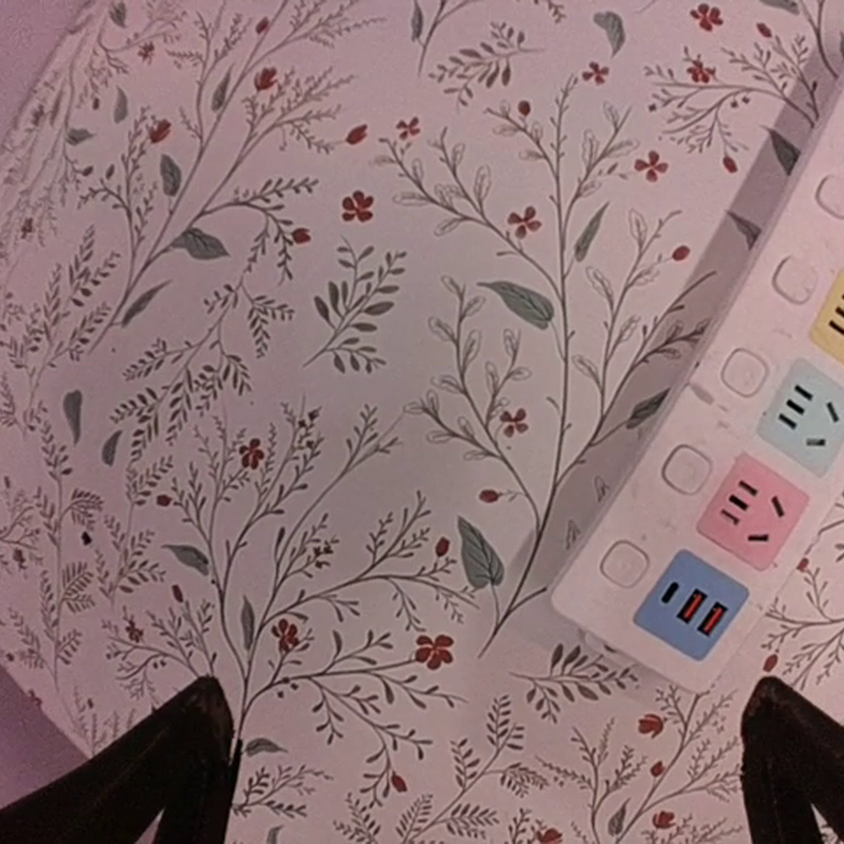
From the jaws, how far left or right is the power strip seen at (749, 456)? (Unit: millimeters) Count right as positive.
+96
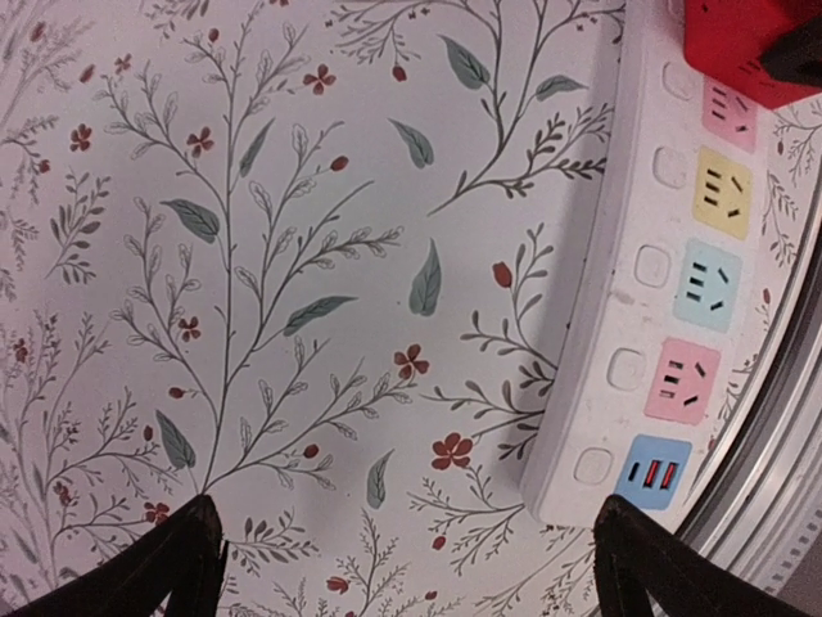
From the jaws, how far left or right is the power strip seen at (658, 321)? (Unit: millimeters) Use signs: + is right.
+99
